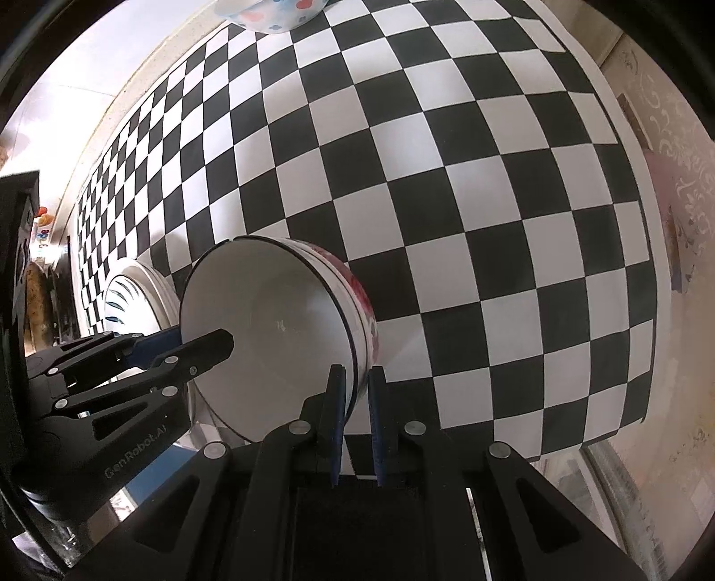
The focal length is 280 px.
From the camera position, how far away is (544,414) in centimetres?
15.2

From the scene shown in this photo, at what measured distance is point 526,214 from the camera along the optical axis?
138 millimetres

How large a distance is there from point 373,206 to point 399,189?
0.064 ft

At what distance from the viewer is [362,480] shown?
20.4 cm

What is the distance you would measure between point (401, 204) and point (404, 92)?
0.085 m

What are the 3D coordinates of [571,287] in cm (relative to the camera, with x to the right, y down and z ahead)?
(13.8, -1.0, 13.5)

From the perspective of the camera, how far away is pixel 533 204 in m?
0.135

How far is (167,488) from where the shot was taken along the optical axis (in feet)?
0.152

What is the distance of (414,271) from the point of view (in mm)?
167

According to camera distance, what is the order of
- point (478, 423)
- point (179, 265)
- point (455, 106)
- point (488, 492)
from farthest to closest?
1. point (179, 265)
2. point (478, 423)
3. point (455, 106)
4. point (488, 492)

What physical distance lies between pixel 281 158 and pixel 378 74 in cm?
9.8

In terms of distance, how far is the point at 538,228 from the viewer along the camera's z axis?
0.449 feet

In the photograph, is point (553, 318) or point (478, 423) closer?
point (553, 318)

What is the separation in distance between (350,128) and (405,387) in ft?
0.600

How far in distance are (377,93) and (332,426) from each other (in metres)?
0.200

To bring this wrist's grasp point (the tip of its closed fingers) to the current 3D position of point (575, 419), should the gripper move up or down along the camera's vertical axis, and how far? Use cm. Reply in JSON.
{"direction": "down", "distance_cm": 5.0}

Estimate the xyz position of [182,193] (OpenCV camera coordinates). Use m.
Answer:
(-0.174, -0.111, 0.224)

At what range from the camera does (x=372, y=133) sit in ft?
0.522

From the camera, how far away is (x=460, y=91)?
13.4 centimetres

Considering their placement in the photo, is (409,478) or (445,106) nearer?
(409,478)

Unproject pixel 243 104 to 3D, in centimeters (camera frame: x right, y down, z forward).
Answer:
(-10.0, -17.9, 18.6)

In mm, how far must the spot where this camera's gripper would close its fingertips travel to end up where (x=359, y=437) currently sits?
100

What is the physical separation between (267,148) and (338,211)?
0.084 metres

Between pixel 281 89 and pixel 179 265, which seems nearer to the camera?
pixel 281 89

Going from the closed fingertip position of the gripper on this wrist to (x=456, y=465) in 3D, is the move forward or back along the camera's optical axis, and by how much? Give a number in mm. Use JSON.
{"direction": "back", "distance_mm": 70}

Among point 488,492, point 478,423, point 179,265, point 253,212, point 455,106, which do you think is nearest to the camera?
point 488,492

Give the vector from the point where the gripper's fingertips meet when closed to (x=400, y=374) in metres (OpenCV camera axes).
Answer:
(0.030, 0.012, 0.053)
